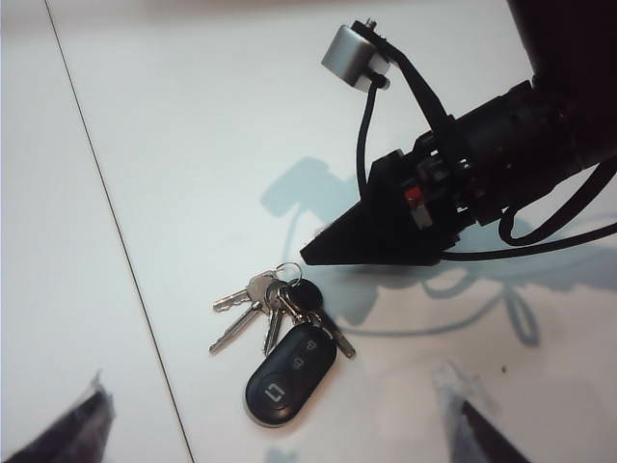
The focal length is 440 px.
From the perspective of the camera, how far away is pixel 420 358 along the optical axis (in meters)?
0.30

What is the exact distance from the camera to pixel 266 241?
1.090 feet

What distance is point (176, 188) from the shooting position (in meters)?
0.35

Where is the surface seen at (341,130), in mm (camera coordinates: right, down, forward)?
(24, -96, 413)

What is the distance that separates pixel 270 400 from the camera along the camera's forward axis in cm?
25.4

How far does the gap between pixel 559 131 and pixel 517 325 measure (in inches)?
6.65

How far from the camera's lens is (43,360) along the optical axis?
0.866ft

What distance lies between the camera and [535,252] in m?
0.35

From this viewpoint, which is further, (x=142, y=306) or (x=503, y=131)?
(x=142, y=306)

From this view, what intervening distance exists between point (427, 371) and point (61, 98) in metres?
0.37

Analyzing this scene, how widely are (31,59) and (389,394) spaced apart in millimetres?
426

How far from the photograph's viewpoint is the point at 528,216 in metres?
0.39

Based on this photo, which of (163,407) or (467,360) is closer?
(163,407)

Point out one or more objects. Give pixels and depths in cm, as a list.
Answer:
- black oval fob [290,370]: 26.6 cm

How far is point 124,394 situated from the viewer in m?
0.26

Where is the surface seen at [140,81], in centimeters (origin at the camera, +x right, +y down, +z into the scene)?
(-16.4, -14.1, 41.0)

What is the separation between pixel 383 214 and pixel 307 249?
0.06 m

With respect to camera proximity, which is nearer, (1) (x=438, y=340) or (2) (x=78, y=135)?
(1) (x=438, y=340)
